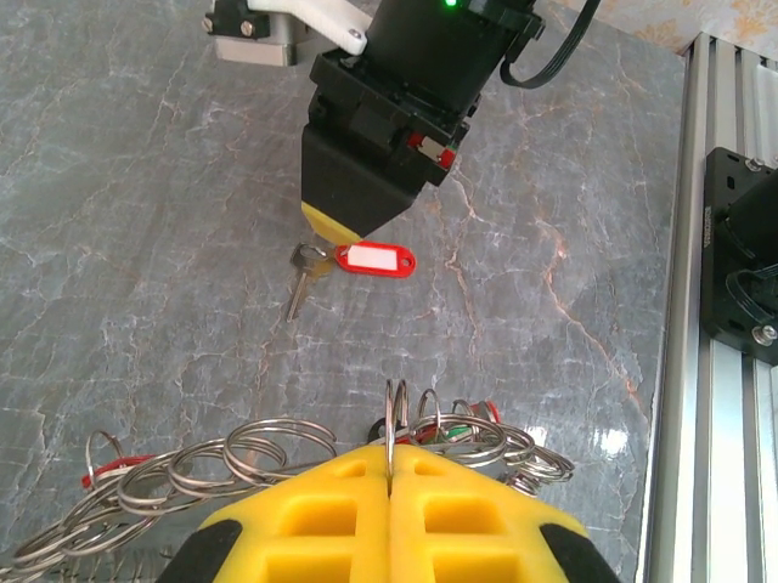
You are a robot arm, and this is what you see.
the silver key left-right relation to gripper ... left
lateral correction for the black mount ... right
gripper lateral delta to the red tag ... left 0.9 cm
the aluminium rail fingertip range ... 27.6 cm
